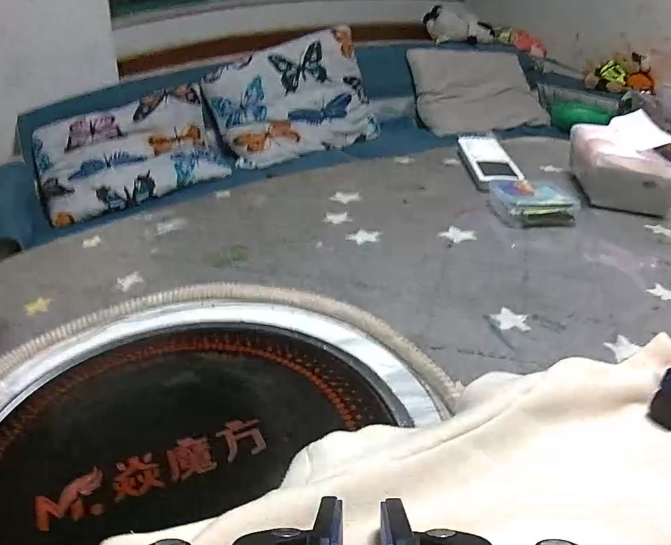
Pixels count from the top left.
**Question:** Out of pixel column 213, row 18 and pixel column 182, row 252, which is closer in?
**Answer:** Pixel column 182, row 252.

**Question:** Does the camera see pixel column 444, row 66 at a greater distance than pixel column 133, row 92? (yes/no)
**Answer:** Yes.

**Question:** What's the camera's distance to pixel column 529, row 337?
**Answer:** Roughly 27.2 centimeters.

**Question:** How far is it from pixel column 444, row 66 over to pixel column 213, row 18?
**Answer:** Roughly 107.8 centimeters.

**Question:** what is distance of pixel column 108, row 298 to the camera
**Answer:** Roughly 34.8 centimeters.

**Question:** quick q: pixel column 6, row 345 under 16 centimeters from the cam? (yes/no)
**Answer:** No.

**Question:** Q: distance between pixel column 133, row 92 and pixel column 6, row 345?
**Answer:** Roughly 167.3 centimeters.

